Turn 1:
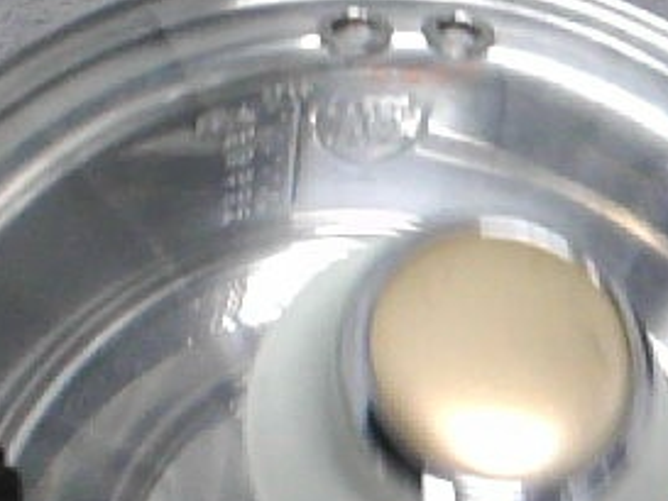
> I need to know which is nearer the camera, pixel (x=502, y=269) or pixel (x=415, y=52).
Pixel (x=502, y=269)
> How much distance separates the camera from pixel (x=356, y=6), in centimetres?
About 26.2 centimeters
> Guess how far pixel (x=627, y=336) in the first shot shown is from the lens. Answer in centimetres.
About 16.9 centimeters
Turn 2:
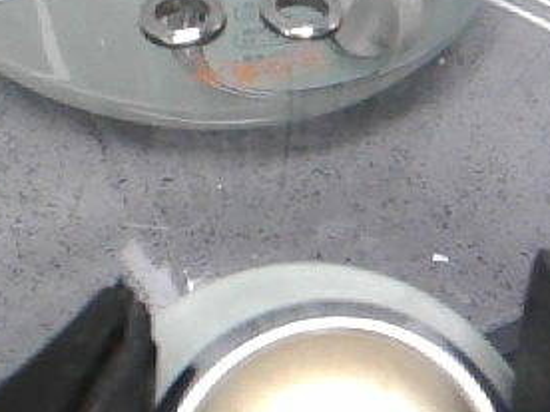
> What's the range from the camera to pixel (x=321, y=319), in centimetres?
About 10.6 centimeters
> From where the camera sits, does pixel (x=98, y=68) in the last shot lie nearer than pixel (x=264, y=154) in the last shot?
Yes
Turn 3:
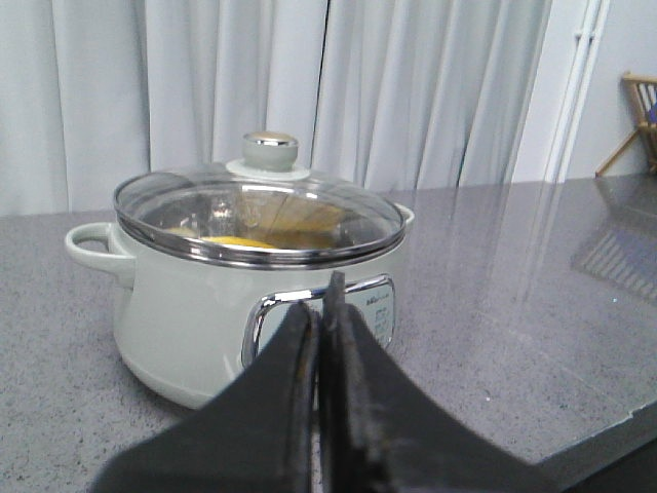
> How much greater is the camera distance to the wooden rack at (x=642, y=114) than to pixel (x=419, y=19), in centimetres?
About 41.0 centimeters
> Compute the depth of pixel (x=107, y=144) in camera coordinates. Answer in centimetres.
About 75.7 centimeters
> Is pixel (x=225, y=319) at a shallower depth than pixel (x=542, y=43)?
Yes
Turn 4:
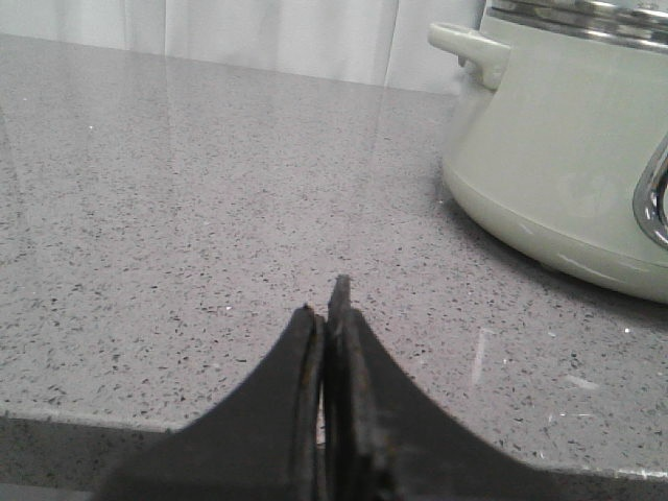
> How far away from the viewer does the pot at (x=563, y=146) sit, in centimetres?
About 26.8 centimeters
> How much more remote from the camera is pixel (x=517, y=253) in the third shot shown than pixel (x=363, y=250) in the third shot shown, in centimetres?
About 42.5 centimeters
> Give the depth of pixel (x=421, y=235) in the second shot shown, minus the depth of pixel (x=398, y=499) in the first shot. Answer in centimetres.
18.9 centimeters
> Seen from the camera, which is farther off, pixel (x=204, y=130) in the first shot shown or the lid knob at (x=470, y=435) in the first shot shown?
Pixel (x=204, y=130) in the first shot shown
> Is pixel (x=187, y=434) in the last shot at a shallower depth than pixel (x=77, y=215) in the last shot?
Yes
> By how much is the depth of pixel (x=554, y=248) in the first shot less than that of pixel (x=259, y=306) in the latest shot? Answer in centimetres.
7.0 centimeters
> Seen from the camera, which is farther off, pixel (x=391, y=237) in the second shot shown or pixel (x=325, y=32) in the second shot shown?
Pixel (x=391, y=237) in the second shot shown
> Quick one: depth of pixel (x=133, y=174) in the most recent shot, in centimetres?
About 36.4 centimeters
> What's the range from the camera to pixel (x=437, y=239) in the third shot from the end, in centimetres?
About 35.4 centimeters
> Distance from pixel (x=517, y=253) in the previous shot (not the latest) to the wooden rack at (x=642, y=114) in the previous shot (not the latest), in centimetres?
About 86.2 centimeters
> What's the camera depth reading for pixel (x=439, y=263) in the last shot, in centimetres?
About 30.5 centimeters
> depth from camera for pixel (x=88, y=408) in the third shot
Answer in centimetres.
About 38.3 centimeters
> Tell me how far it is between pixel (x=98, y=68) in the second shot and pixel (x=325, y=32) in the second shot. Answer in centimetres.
About 7.5 centimeters
